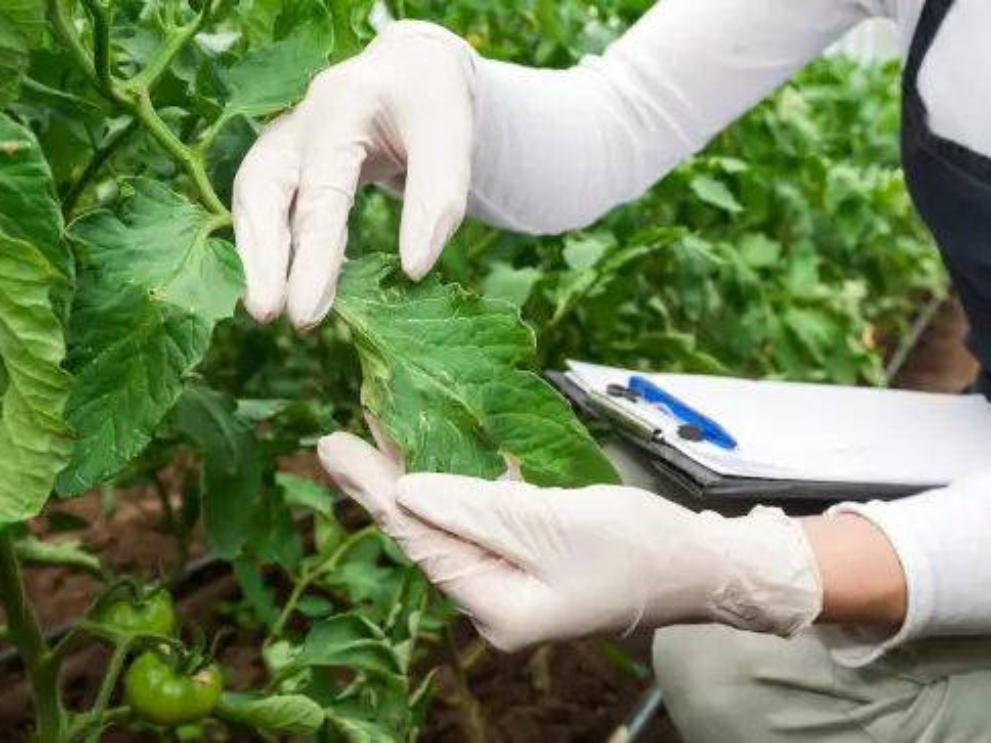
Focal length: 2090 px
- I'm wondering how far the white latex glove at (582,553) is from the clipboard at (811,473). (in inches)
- 7.2 inches
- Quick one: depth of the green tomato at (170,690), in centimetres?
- 88.8 centimetres
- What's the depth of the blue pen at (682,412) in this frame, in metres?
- 1.043 metres
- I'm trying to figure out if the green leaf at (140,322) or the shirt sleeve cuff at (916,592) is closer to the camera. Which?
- the green leaf
